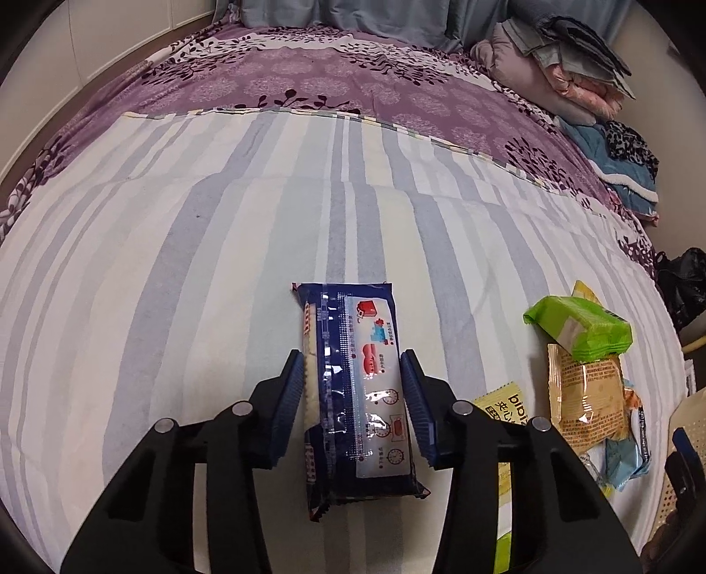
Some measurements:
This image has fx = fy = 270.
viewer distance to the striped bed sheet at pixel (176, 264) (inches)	6.0
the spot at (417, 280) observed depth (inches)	6.9
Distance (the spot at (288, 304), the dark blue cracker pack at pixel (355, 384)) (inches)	2.6
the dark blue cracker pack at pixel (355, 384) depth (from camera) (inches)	4.2
